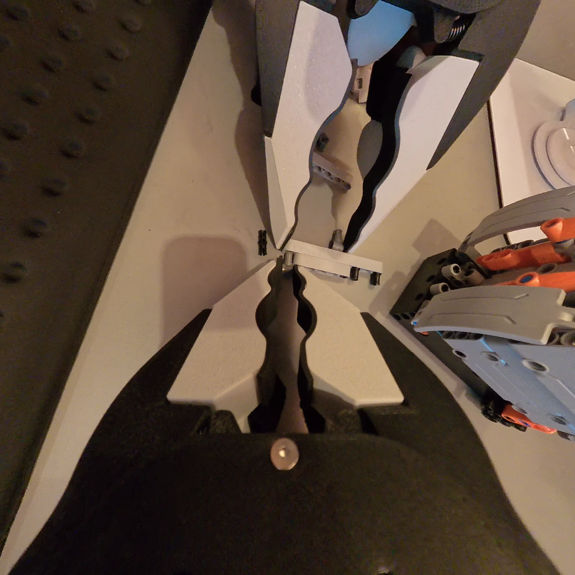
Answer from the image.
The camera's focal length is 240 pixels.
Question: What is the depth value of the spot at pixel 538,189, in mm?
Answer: 223

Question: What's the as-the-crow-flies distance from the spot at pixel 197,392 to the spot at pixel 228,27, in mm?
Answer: 249

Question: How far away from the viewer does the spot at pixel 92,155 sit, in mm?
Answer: 123

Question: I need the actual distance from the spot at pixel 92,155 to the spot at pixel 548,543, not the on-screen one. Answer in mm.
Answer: 369

